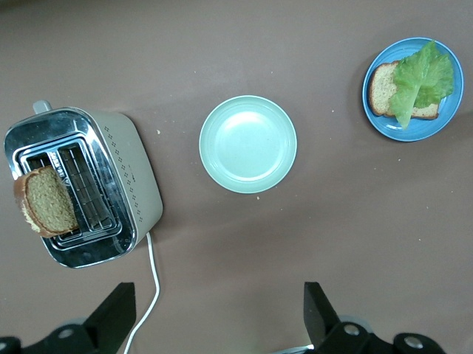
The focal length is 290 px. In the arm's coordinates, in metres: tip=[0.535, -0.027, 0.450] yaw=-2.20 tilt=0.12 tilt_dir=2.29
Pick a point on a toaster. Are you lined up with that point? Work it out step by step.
Toaster: at (134, 178)
Where the gripper would land: (239, 165)
Gap right in the picture ≈ -0.180 m
Gap up in the picture ≈ 0.000 m
Picture right, in the arm's axes = (cos(yaw), sin(yaw)) = (cos(-2.20), sin(-2.20)) = (-0.589, -0.808)
Picture up, in the arm's axes = (-sin(yaw), cos(yaw)) = (0.808, -0.589)
Move = gap right × picture right + gap up × picture up = -0.180 × (-0.589, -0.808) + 0.000 × (0.808, -0.589) = (0.106, 0.145) m
Goal = tip + move = (0.535, -0.027) + (0.106, 0.145) = (0.641, 0.118) m
Length of the move = √(0.106² + 0.145²) = 0.180 m
Lined up (within 0.02 m)? 0.180 ≥ 0.02, so no
